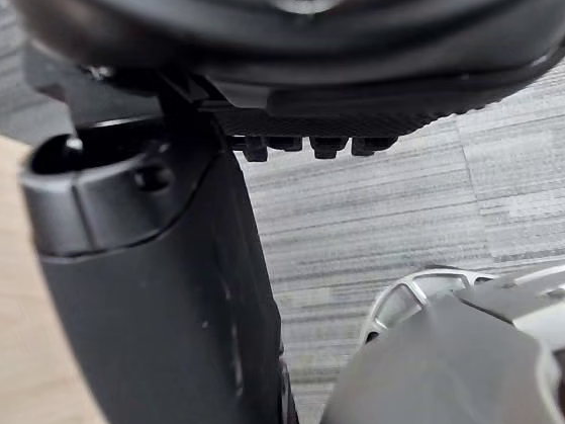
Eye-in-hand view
Please tell me whether the spot at 351,324 or the spot at 250,401 is farther from the camera.
Answer:
The spot at 351,324.
From this vantage point, how far off is the spot at 323,194 (cm)?
Answer:
Approx. 62.0cm.
Of the spot at 208,160 and the spot at 350,163, which one is farther from the camera?
Answer:
The spot at 350,163.
Which is the closer of the two, the spot at 391,377 or the spot at 192,91?
Answer:
The spot at 192,91.
Using depth, how far is the spot at 351,324 from the spot at 323,194 (cm)?
Answer:
Approx. 25.2cm.
